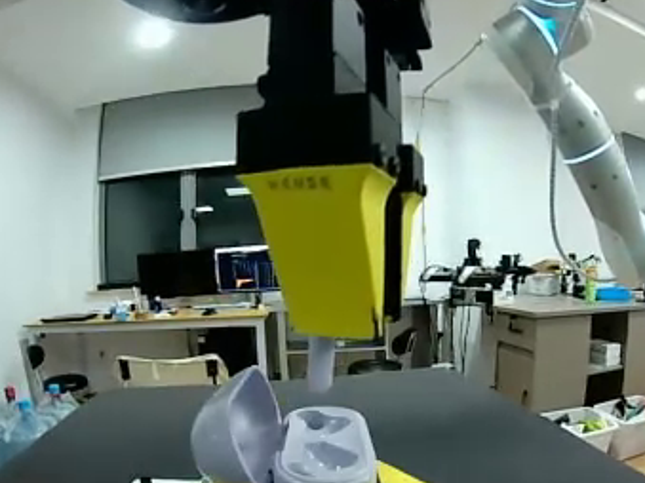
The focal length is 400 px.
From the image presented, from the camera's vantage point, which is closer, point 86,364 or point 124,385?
point 124,385

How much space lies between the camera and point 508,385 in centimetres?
178.2

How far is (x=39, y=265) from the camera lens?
2.351 m

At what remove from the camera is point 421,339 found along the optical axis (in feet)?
8.570

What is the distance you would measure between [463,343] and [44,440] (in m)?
2.479

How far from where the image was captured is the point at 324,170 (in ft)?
0.218

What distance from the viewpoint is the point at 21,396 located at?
1.905 metres

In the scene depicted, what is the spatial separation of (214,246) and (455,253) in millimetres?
1791

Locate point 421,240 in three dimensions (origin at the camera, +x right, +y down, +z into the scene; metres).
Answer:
(0.711, -0.019, 2.840)

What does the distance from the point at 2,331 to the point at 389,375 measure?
2.403m

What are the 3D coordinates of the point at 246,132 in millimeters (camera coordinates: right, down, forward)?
(-14, -21, 72)

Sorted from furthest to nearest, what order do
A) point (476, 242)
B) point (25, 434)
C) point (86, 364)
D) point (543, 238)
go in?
point (543, 238) > point (86, 364) > point (476, 242) > point (25, 434)

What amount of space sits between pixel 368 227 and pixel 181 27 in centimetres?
257.9

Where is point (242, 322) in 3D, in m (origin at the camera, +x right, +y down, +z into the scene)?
(-0.431, 0.428, 2.096)

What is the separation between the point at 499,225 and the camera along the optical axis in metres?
2.850

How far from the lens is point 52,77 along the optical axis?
2232 mm

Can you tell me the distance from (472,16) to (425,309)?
194.2 centimetres

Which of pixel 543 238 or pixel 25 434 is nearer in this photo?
pixel 25 434

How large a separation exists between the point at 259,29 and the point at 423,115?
4.703 feet

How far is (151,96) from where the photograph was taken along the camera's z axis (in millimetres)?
2990

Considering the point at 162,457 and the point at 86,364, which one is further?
the point at 86,364

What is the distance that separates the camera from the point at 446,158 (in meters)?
2.968

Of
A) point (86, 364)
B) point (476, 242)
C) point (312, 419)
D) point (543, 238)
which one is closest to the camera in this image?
point (312, 419)
